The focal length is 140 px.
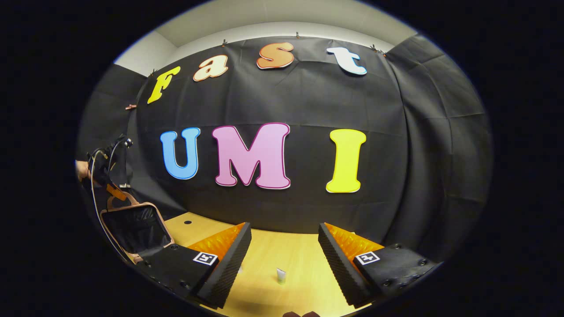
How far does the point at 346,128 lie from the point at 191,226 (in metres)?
1.03

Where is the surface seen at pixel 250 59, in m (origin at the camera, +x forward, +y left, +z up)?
(0.526, 0.171, 0.607)

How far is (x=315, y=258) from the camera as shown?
0.43 metres

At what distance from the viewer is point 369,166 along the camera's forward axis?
52.2 centimetres

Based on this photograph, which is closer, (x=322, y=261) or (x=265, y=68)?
(x=322, y=261)

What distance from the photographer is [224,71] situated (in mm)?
544

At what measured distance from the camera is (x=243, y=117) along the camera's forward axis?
0.56 metres

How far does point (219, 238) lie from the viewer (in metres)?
0.10

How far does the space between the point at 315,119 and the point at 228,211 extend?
25.94 inches

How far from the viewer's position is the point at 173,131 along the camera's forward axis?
1.988 feet

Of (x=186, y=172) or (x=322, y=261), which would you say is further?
(x=186, y=172)

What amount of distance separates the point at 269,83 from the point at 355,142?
0.47 meters

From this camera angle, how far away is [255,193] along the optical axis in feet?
1.98

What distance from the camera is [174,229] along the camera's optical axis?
55.7 cm

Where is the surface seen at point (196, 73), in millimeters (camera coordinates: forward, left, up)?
(557, 531, 616)

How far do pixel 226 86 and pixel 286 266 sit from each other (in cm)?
93.1

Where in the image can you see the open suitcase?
(134, 229)

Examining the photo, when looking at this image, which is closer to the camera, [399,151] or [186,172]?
[399,151]
